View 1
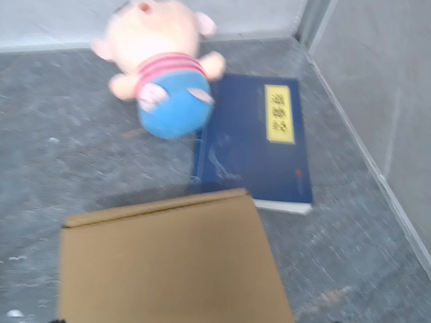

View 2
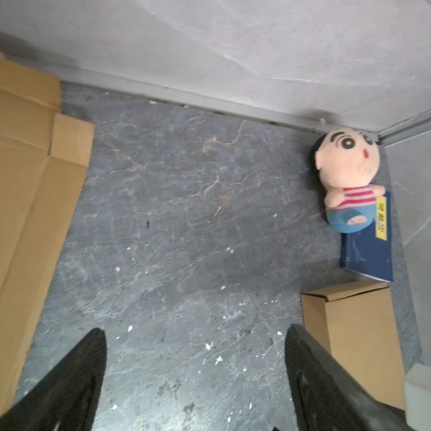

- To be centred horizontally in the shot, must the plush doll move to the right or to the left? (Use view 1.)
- right
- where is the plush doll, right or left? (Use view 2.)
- right
